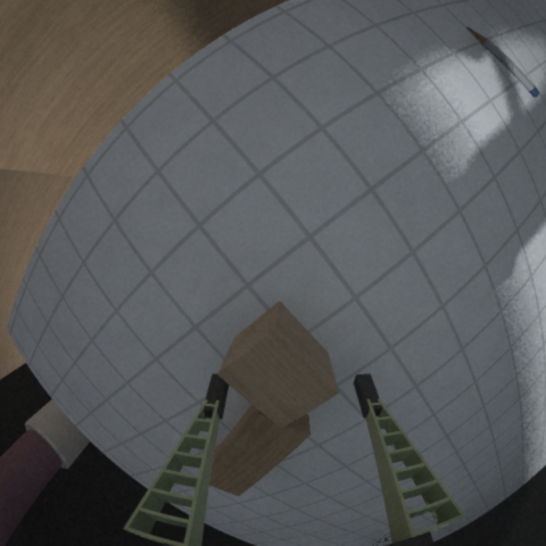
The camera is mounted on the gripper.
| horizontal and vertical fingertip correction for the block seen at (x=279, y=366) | left by 0.3 inches, then up by 1.3 inches |
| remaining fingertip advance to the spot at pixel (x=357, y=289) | 0.9 inches |
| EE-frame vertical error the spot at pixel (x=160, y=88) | up by 6.9 inches |
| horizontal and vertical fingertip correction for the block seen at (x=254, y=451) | left by 1.0 inches, then down by 2.3 inches |
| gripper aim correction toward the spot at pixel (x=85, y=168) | left by 5.7 inches, then up by 5.1 inches |
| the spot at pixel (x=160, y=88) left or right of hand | left |
